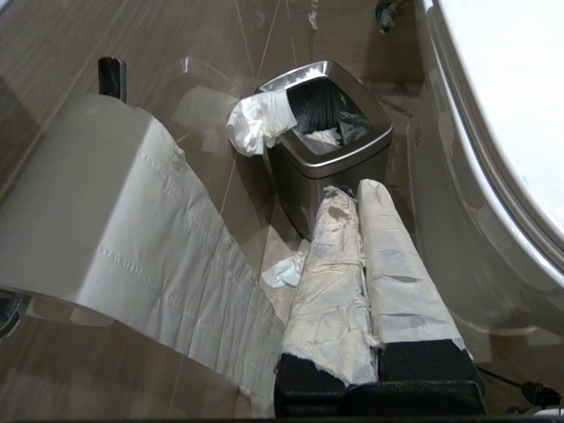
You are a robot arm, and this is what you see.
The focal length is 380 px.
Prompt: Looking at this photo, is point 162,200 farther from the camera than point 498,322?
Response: Nope

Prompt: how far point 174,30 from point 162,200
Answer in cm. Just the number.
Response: 27.2

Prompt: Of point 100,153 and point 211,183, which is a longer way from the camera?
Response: point 211,183

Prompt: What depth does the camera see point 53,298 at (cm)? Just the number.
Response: 16.6

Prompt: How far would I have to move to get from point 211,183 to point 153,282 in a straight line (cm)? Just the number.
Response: 35.0

